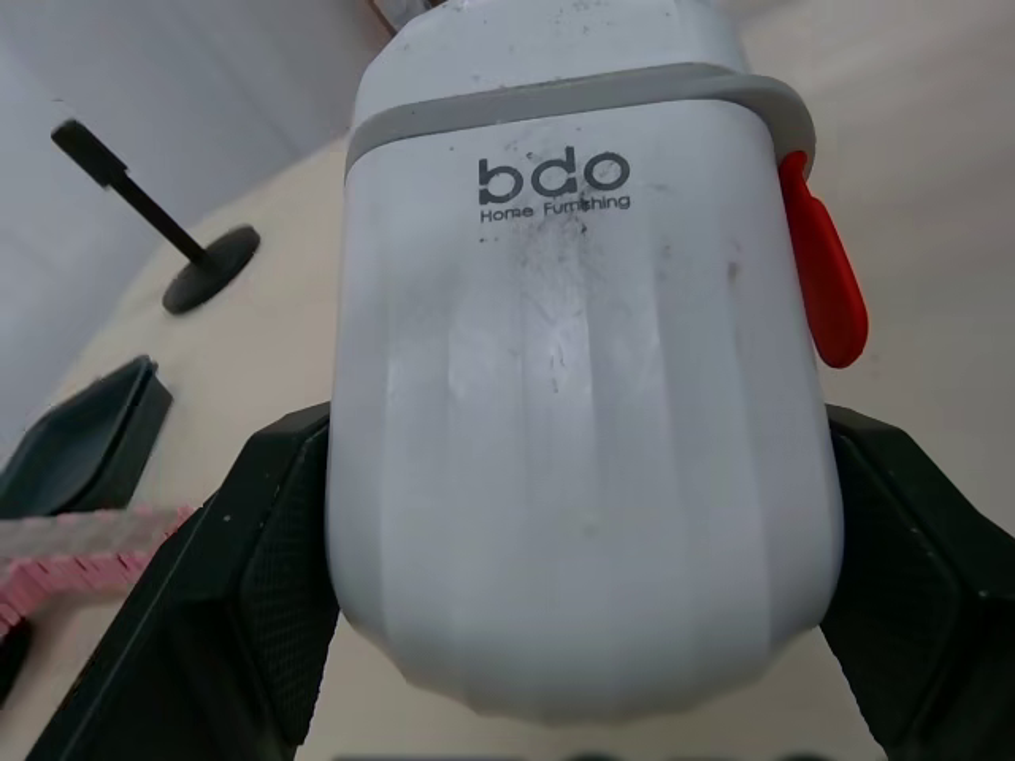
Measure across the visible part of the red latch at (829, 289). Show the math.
True span ≈ 3.2 cm
Edge pixels: (791, 154), (851, 364)
Span in the image = √((851 − 791)² + (364 − 154)²) = 218 px
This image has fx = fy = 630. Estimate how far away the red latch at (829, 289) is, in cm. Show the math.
Distance = focal length × true span ÷ span in the image = 630 × 3.2 ÷ 218 = 9.2 cm
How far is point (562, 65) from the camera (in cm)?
8.8
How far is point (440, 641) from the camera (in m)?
0.07
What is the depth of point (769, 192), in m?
0.08
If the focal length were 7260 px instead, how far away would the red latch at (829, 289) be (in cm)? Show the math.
Distance = focal length × true span ÷ span in the image = 7260 × 3.2 ÷ 218 = 106.6 cm
